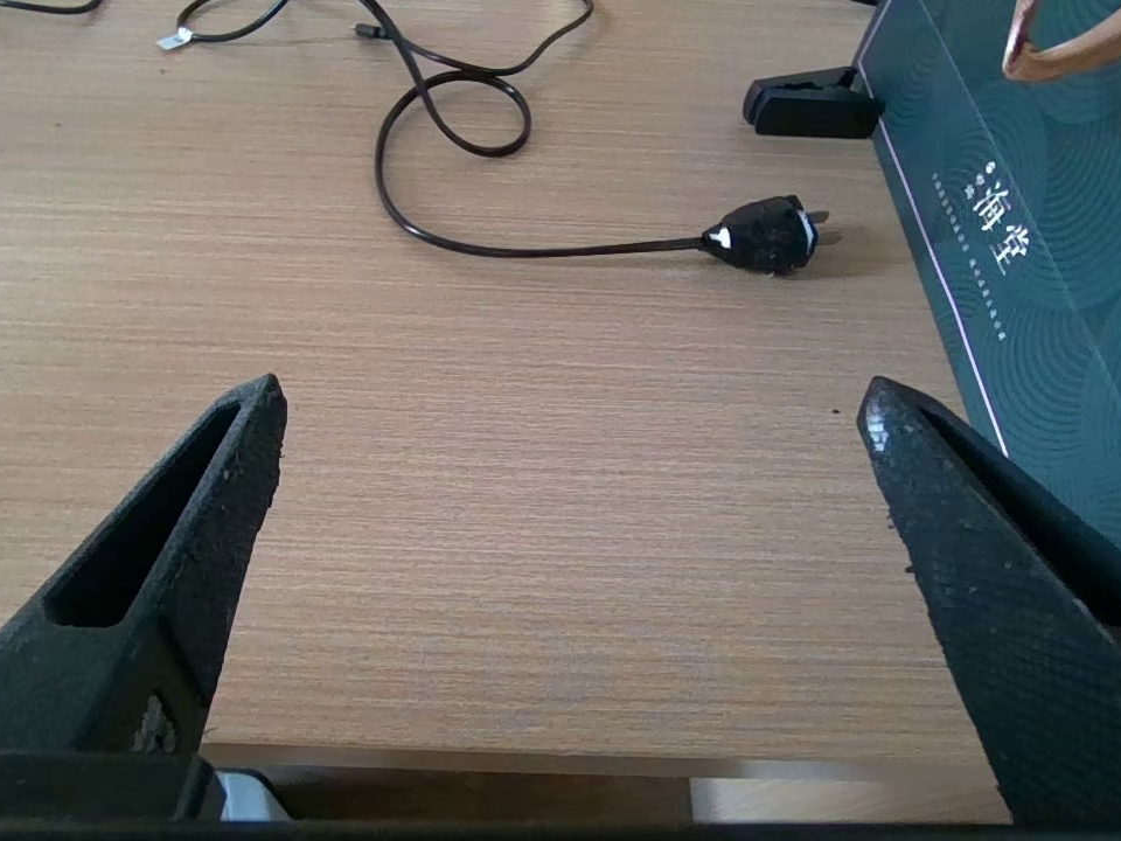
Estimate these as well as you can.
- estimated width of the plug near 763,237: 0.036 m
